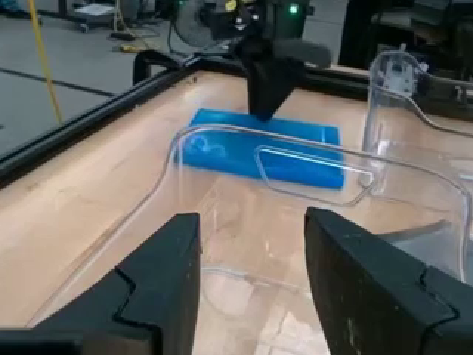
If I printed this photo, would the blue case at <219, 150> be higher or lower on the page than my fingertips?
higher
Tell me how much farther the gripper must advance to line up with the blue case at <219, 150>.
about 0.370 m
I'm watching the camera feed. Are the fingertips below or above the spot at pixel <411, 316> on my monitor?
above
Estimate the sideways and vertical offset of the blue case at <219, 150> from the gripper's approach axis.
right: 0.004 m, then down: 0.127 m
